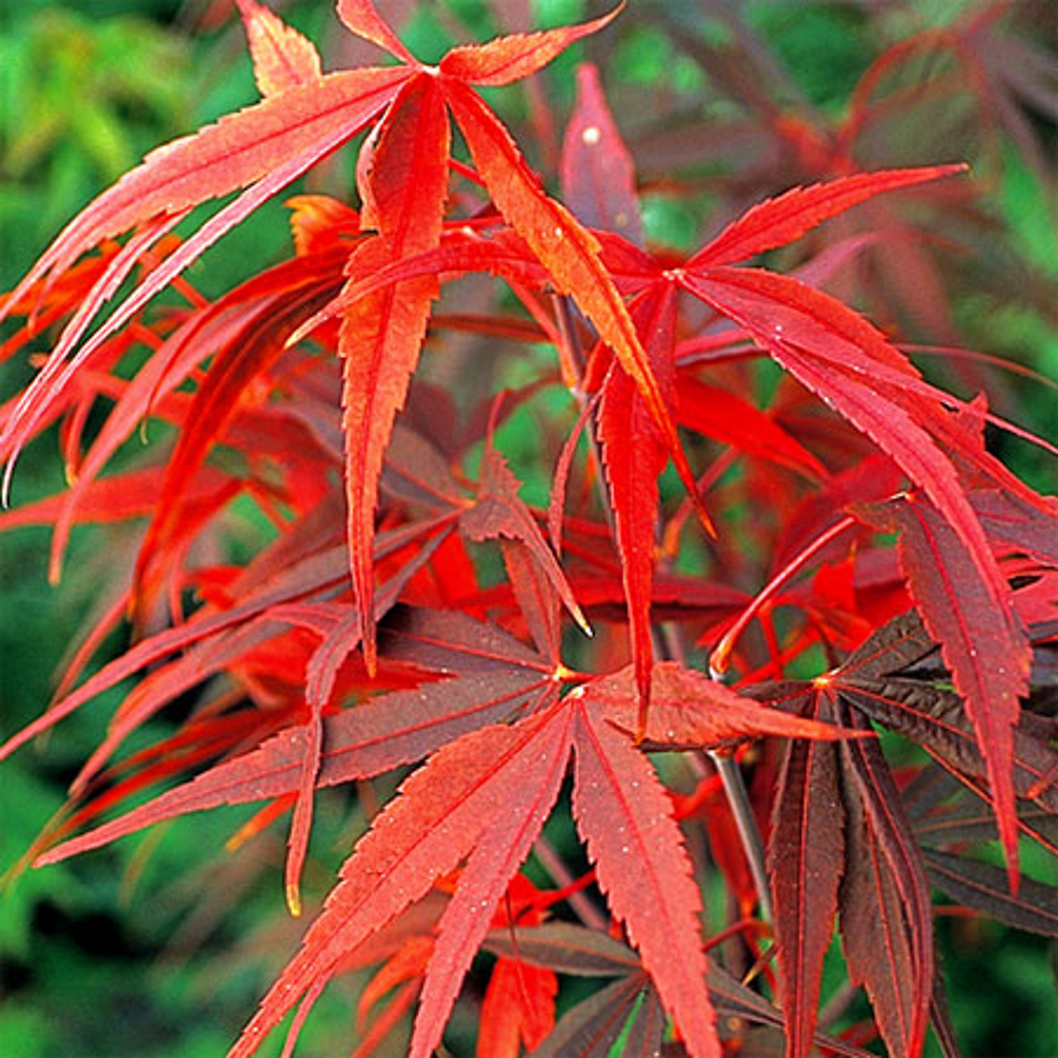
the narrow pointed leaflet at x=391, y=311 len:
2.8 inches
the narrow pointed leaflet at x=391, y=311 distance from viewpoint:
10.8 inches
